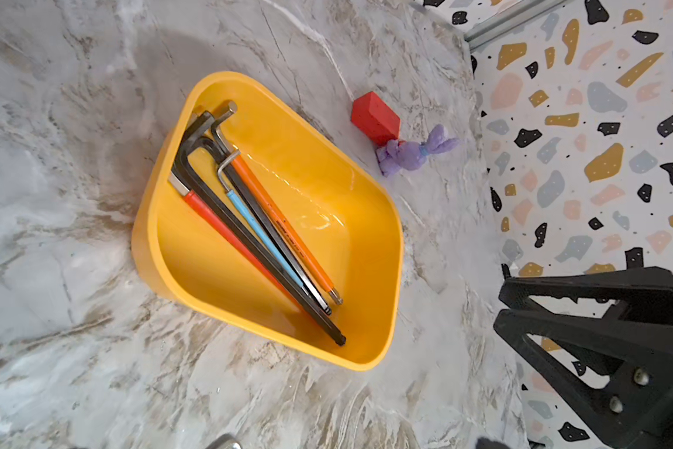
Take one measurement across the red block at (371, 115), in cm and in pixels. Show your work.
Actual span ~ 6.3 cm
Edge pixels: (356, 100), (394, 139)
Span in pixels = sqrt((394 - 356)**2 + (139 - 100)**2) = 54 px
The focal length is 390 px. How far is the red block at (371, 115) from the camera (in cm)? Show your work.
Distance from the camera = focal length * actual span / span in pixels = 390 * 6.3 / 54 = 45.5 cm
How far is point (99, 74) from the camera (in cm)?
28.2
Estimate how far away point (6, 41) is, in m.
0.247
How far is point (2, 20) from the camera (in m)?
0.247
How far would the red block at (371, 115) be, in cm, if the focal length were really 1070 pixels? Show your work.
Distance from the camera = focal length * actual span / span in pixels = 1070 * 6.3 / 54 = 124.8 cm
